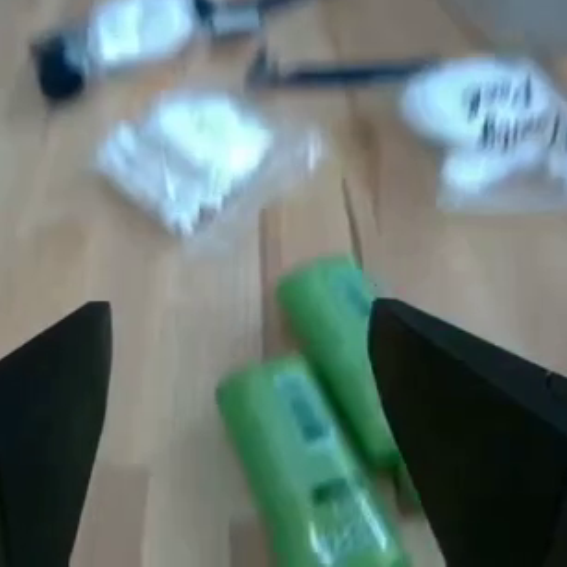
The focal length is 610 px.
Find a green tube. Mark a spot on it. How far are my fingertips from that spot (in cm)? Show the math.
Where the fingertips would meet: pixel (254, 334), depth ~ 10.9 cm
Green tube: pixel (320, 508), depth ~ 18.4 cm
Ahead = object depth - fingertip depth = 18.4 - 10.9 = 7.5 cm
Right of the fingertips ~ 2.8 cm
Down from the fingertips ~ 6.6 cm
Straight-line distance = sqrt(ahead**2 + right**2 + down**2) = sqrt(7.5**2 + 2.8**2 + 6.6**2) = 10.4 cm
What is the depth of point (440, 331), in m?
0.090
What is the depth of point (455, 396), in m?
0.079
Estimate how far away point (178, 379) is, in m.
0.251
